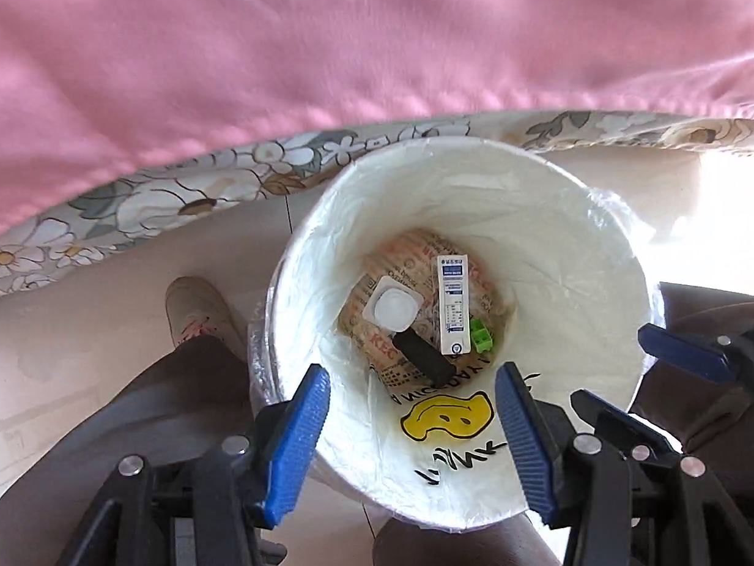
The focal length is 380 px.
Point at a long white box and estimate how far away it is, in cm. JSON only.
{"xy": [452, 302], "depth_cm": 44.1}
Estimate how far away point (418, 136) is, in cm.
20.7
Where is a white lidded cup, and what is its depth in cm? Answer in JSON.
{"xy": [392, 309], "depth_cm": 41.8}
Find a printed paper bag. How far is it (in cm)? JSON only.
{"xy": [406, 253], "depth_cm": 46.6}
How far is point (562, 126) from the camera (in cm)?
19.4
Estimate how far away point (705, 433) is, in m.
0.208
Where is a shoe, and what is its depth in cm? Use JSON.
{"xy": [192, 308], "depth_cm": 41.2}
